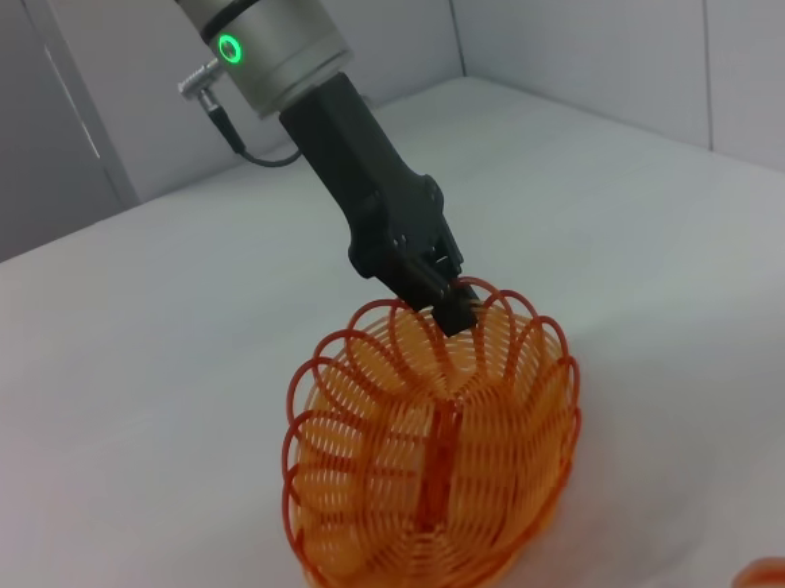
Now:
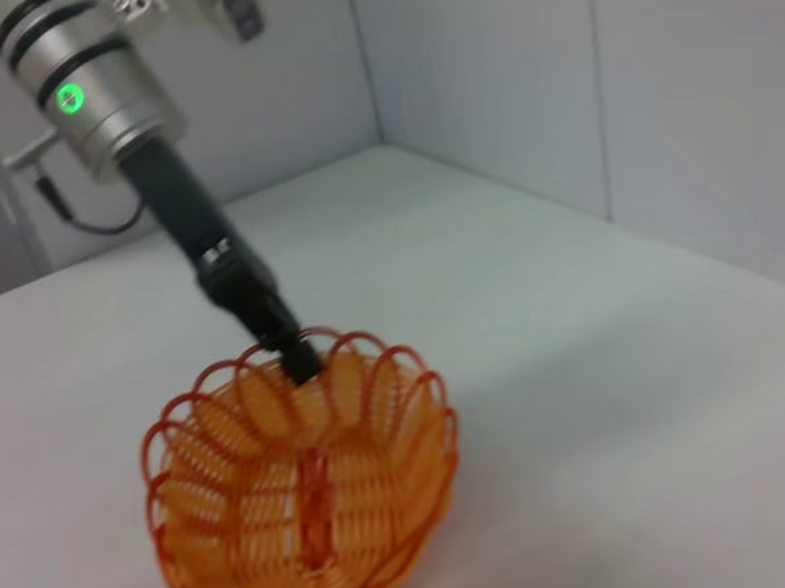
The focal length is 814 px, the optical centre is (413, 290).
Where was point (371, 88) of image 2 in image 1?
[453, 16]
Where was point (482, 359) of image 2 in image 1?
[575, 292]
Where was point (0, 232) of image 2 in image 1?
[86, 167]
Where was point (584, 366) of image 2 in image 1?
[687, 300]
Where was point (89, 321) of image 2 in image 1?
[176, 252]
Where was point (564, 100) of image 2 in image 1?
[666, 20]
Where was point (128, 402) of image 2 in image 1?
[218, 330]
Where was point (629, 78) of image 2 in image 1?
out of view
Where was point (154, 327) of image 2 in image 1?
[240, 258]
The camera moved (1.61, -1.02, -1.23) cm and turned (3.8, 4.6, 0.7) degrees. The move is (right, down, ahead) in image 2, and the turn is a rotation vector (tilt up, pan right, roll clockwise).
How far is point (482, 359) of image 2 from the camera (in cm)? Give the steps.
Match in image 1: (575, 292)
Lens distortion: small
Corrected for the turn = (575, 292) rotated by (-3.8, -4.6, -0.7) degrees = (509, 344)
Shift in x = 509 - 482 = 27 px
Pixels from centre = 509 - 413 = 96 px
Depth = (focal length · move right - pixels from centre · move ahead) / shift = (814 · 1.61 - 96 · (-1.23)) / 27 = (1310.54 - (-118.08)) / 27 = 1428.62 / 27 = 52.9 cm
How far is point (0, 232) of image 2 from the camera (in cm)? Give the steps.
Match in image 1: (86, 167)
Lens distortion: small
Corrected for the turn = (86, 167) rotated by (-3.8, -4.6, -0.7) degrees = (9, 223)
Shift in x = 9 - 0 = 9 px, too small to triangulate
Depth ≈ 102.0 cm
